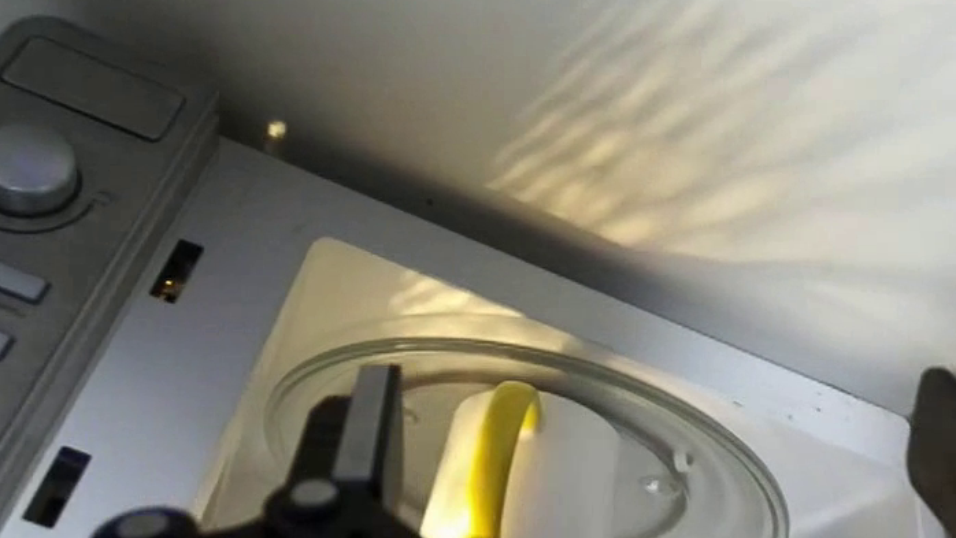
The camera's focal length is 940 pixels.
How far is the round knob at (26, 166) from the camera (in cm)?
32.0
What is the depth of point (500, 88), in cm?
34.8
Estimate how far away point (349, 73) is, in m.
0.361
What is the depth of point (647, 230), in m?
0.388
